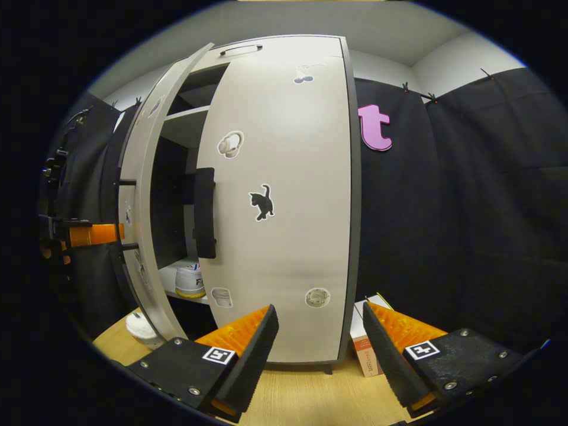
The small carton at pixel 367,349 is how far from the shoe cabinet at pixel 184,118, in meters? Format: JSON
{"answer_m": 0.747}
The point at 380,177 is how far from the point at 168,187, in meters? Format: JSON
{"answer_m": 0.829}
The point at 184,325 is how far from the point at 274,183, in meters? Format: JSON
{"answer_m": 0.609}
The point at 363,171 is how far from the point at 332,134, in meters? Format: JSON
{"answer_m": 0.555}
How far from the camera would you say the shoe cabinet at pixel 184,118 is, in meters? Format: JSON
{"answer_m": 0.365}
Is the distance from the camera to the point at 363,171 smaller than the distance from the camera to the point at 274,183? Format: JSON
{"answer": false}
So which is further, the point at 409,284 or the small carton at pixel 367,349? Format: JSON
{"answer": "point at 409,284"}
